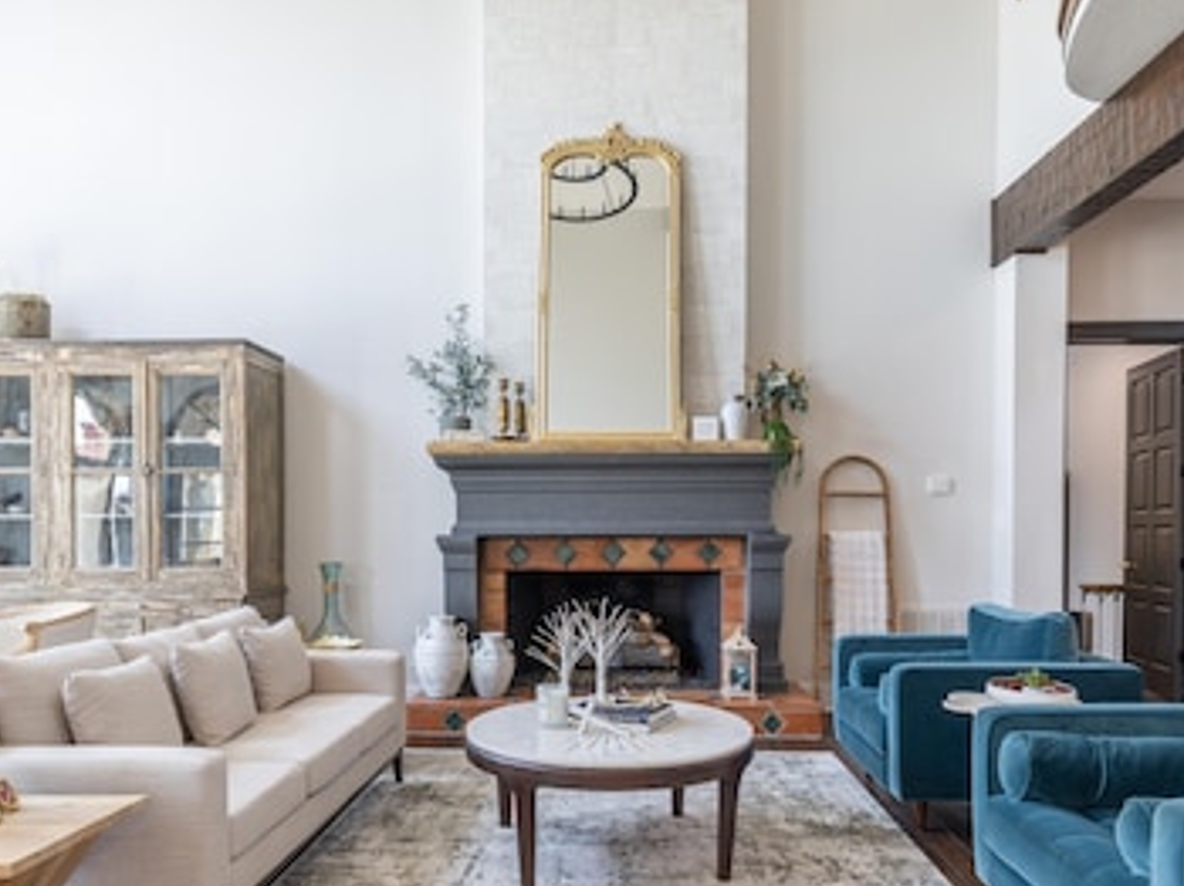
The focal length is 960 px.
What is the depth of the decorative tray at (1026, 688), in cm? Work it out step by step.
Opposite edges: (985, 691), (1076, 691)
Actual size ≈ 33.4 cm
Size in pixels = 1076 - 985 = 91 px
Distance = focal length × actual size / size in pixels = 960 × 33.4 / 91 = 352.4 cm
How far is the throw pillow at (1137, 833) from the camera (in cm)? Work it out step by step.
Opposite edges: (1151, 797), (1133, 875)
Actual size ≈ 17.9 cm
Size in pixels = √((1151 - 1133)² + (875 - 797)²) = 80 px
Distance = focal length × actual size / size in pixels = 960 × 17.9 / 80 = 214.8 cm
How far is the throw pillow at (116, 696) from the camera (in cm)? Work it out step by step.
Opposite edges: (62, 701), (174, 701)
Actual size ≈ 33.6 cm
Size in pixels = 174 - 62 = 112 px
Distance = focal length × actual size / size in pixels = 960 × 33.6 / 112 = 288.0 cm
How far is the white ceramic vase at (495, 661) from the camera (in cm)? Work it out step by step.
Opposite edges: (492, 630), (492, 699)
Actual size ≈ 37.7 cm
Size in pixels = 699 - 630 = 69 px
Distance = focal length × actual size / size in pixels = 960 × 37.7 / 69 = 524.5 cm
